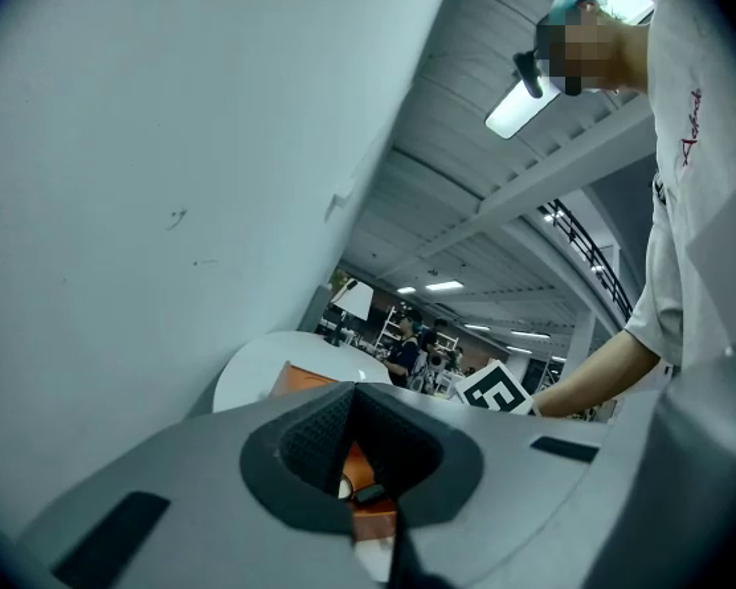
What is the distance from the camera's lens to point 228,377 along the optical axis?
29.8cm

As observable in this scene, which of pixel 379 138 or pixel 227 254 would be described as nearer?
pixel 227 254

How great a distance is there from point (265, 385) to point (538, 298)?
160.22 inches

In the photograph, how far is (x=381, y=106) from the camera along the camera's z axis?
0.568 metres

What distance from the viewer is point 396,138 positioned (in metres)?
1.611

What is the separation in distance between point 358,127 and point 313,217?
30.5cm

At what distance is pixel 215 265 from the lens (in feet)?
0.722

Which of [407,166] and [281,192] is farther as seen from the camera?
[407,166]

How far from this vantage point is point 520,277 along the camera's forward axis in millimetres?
2894

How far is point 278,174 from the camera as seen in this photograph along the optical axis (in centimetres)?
26.2

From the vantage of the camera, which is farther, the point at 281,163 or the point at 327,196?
the point at 327,196

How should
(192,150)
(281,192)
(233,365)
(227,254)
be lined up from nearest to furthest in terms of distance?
(192,150)
(227,254)
(281,192)
(233,365)

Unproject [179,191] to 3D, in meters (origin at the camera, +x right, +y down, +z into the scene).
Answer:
(-0.160, -0.088, 0.116)

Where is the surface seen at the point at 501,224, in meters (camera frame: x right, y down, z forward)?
(1.373, -0.703, 1.799)

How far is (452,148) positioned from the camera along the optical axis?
1.483 meters

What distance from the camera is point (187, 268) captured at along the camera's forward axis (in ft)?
0.557

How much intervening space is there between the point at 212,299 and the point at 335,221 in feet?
2.628

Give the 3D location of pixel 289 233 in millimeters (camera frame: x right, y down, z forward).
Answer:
(-185, -144, 437)

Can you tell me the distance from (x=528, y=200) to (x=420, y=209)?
1451 mm

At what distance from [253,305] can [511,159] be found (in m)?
2.054

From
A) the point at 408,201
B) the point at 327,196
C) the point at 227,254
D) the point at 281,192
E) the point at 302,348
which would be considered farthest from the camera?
the point at 408,201

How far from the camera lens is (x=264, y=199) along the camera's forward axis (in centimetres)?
26.1

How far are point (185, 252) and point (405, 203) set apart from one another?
2.807 metres
